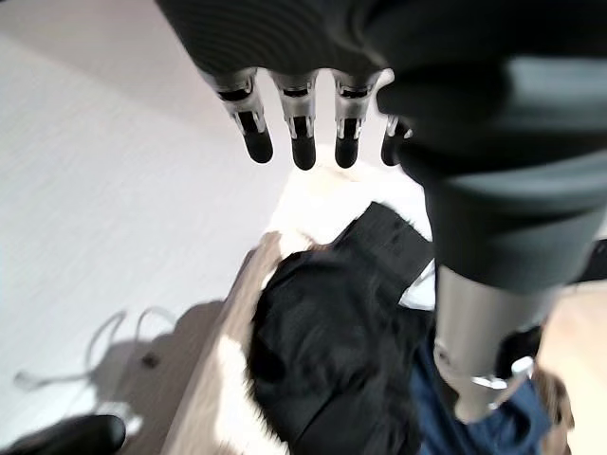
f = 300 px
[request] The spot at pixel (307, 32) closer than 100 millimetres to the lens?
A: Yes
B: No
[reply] A: Yes
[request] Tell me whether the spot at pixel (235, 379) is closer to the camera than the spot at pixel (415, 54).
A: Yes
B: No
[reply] B: No
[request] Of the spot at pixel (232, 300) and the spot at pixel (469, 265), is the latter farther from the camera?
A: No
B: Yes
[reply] A: No
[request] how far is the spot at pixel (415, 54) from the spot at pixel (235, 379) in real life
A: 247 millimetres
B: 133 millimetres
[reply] A: 247 millimetres
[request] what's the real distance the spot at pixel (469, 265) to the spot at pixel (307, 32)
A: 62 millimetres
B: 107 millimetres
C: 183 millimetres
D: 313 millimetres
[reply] A: 62 millimetres
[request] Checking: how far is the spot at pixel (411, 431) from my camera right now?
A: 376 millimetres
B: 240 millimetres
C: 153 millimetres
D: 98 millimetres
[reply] B: 240 millimetres
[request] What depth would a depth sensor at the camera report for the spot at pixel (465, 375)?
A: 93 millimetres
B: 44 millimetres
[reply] A: 93 millimetres
